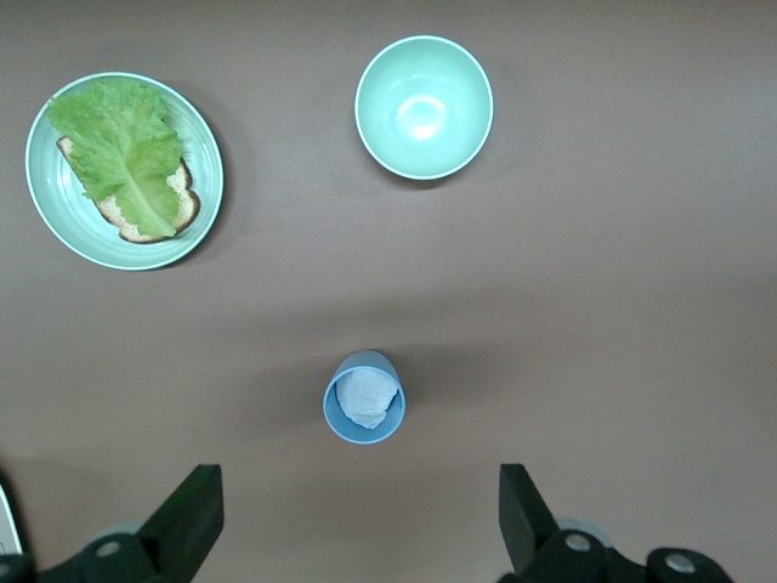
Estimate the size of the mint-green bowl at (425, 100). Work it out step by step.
True size ≈ 13.4 cm
Edge pixels: (423, 35), (423, 179)
Size in the image = 179 - 35 = 144 px
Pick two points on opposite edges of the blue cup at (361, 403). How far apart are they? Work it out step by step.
True size ≈ 8.6 cm
Edge pixels: (334, 431), (395, 370)
Size in the image = √((395 - 334)² + (431 - 370)²) = 86 px
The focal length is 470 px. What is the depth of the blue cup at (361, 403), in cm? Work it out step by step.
Distance from the camera = focal length · true size / size in the image = 470 · 8.6 / 86 = 47.0 cm
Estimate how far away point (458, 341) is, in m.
0.550
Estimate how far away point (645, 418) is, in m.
0.573
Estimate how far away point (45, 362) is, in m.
0.539
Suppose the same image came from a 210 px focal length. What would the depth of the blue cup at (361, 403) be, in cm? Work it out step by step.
Distance from the camera = focal length · true size / size in the image = 210 · 8.6 / 86 = 21.0 cm
